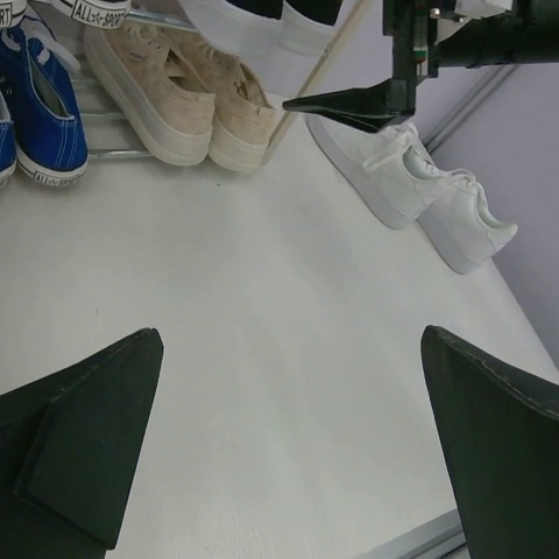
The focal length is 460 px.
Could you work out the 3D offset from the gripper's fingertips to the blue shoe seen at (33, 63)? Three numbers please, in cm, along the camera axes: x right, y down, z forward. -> (-23.7, -22.1, 26.9)
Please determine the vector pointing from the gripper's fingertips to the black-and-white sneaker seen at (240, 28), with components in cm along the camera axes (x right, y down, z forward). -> (-4.1, -23.7, 24.1)
